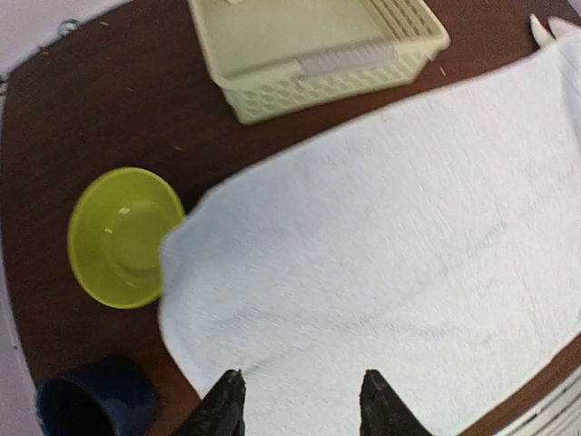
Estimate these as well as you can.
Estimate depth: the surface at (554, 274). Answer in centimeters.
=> approx. 26.6 centimeters
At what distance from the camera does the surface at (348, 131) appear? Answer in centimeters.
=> approx. 28.4 centimeters
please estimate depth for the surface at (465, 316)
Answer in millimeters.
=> approx. 258 millimeters
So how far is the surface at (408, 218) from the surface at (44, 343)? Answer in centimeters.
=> approx. 41.2 centimeters
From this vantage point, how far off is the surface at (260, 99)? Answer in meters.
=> approx. 0.242 meters
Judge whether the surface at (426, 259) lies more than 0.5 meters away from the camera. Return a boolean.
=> false
